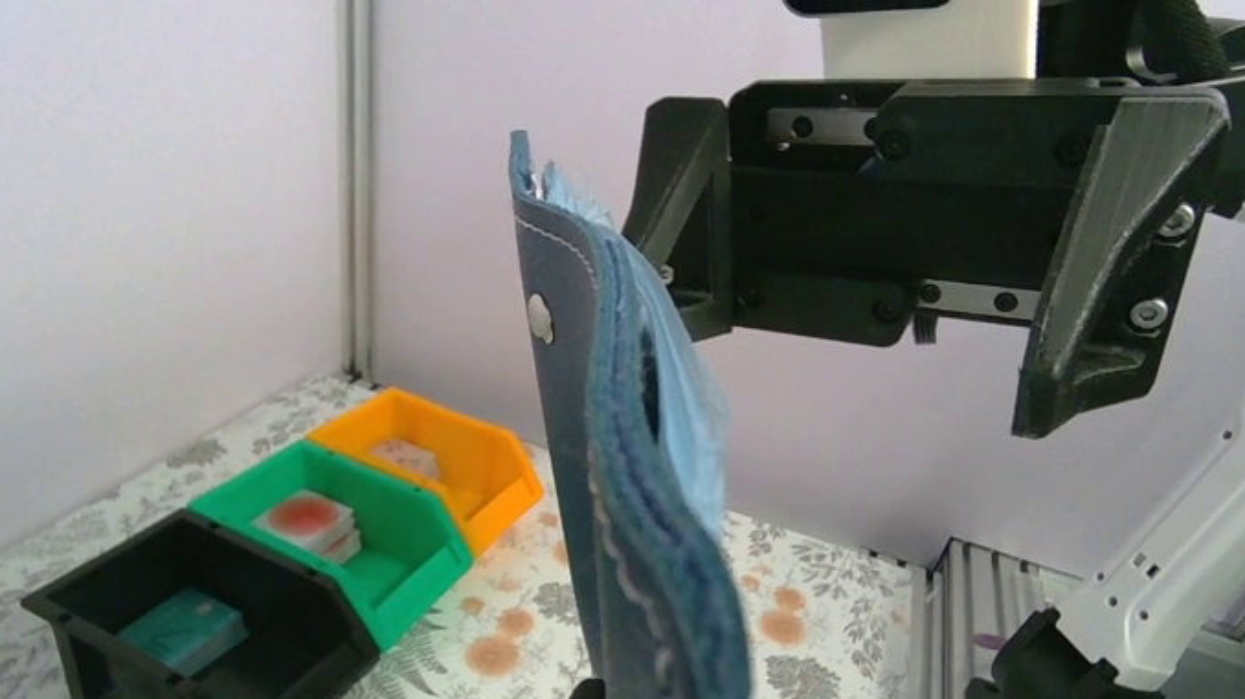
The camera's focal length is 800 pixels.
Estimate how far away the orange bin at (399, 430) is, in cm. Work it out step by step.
Actual size ~ 18.5 cm
Opposite edges: (364, 405), (523, 513)
Apparent size = sqrt((523 - 364)**2 + (513 - 405)**2) = 192 px
Distance = focal length * actual size / apparent size = 800 * 18.5 / 192 = 77.1 cm
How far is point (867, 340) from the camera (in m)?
0.22
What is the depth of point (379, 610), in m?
0.57
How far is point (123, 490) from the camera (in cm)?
70.3
